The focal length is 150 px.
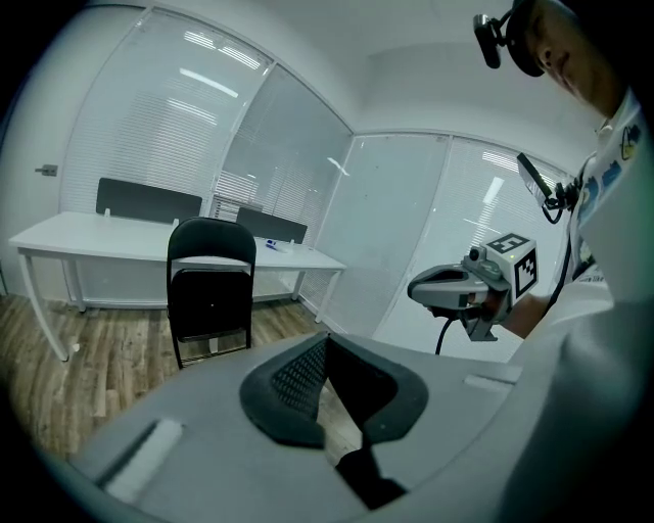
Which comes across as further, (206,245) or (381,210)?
(381,210)

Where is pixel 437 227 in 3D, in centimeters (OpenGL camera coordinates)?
(95.2, 26.8, -111.1)

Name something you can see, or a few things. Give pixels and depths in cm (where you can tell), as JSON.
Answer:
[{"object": "white desk", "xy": [92, 233]}, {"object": "folding chair", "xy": [209, 291], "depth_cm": 65.4}]

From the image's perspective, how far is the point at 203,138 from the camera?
759mm

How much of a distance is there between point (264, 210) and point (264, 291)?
0.966m

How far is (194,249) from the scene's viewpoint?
23.10 inches

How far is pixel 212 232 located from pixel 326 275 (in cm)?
137.1

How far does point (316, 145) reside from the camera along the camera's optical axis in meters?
1.435

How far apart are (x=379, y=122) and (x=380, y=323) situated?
2305 millimetres

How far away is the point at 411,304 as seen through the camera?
1.207m

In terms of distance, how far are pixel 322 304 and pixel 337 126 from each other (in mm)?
2120

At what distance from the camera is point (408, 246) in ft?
4.154

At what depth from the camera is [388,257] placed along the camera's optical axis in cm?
137.3

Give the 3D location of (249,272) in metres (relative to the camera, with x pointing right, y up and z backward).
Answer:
(-0.435, -0.077, -0.839)

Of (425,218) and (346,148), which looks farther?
(346,148)

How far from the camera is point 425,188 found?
117.4 cm

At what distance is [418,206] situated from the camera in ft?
3.988

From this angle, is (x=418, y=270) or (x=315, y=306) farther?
(x=315, y=306)
